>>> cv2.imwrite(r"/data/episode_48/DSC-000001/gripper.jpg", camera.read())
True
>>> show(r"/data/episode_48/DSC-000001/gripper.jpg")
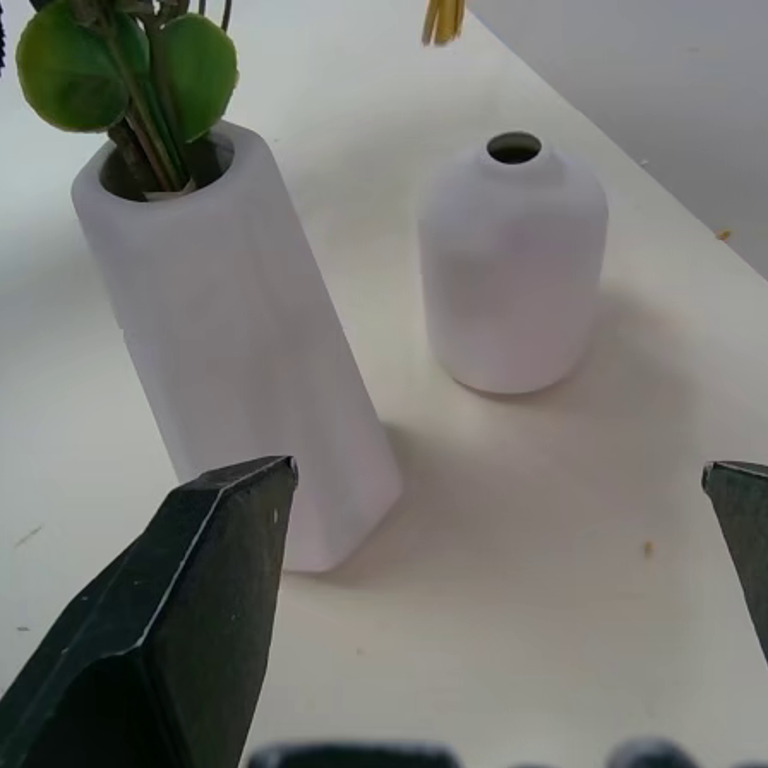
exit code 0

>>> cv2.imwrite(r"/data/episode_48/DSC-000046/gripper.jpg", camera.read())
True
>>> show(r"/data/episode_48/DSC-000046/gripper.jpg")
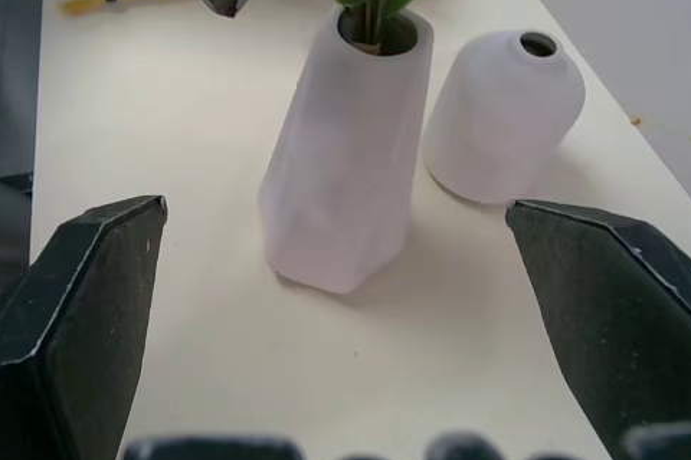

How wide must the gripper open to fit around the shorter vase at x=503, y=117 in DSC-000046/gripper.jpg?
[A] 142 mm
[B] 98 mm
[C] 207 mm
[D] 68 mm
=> D
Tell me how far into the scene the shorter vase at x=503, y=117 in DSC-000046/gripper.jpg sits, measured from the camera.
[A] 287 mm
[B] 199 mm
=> A
